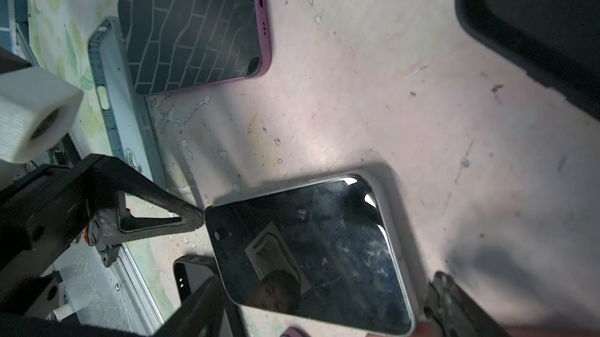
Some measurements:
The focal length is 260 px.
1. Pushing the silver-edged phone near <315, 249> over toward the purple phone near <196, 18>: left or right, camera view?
Left
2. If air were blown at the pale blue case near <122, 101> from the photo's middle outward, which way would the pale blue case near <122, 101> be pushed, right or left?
Left
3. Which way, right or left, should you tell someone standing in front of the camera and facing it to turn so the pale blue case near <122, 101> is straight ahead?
Right
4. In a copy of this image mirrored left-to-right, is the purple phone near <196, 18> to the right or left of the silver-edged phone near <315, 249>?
Right
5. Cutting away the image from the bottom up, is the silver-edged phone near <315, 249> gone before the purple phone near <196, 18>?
Yes
